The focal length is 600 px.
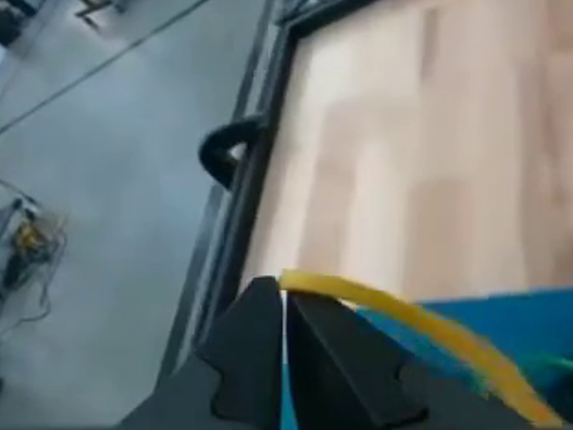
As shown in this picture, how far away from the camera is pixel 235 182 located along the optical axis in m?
0.51

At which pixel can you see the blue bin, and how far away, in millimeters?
(515, 328), 266 millimeters

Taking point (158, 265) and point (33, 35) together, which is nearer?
point (158, 265)

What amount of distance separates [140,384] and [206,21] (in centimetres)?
198.1

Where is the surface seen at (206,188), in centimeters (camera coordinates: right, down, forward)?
(-30.6, -10.1, 222.2)

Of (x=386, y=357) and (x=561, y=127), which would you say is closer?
(x=386, y=357)

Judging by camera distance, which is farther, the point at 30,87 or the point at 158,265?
the point at 30,87

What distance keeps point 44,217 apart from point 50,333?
86.1cm

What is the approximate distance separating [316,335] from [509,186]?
0.31 m

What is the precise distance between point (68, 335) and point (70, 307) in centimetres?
14.3

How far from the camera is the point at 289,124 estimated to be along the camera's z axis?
546 mm

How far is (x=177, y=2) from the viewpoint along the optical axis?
3506 millimetres

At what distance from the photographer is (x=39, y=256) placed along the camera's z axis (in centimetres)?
284.6

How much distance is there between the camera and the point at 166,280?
206.5cm

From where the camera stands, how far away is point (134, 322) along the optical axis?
2047 mm

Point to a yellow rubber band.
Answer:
(322,285)

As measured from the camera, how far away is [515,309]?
25.7cm

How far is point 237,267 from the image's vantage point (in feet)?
1.55

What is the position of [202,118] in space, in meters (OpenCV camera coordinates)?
(-0.365, -0.416, 2.533)
